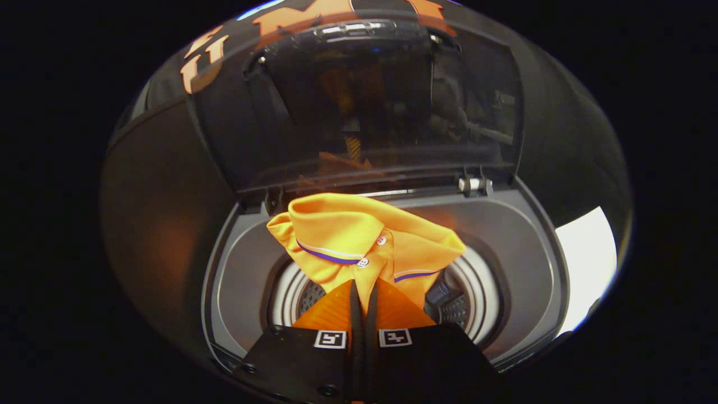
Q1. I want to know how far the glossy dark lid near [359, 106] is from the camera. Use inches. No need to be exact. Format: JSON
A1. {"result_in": 7}

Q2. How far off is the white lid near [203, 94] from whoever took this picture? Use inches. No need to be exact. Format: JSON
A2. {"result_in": null}

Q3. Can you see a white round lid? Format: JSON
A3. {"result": false}

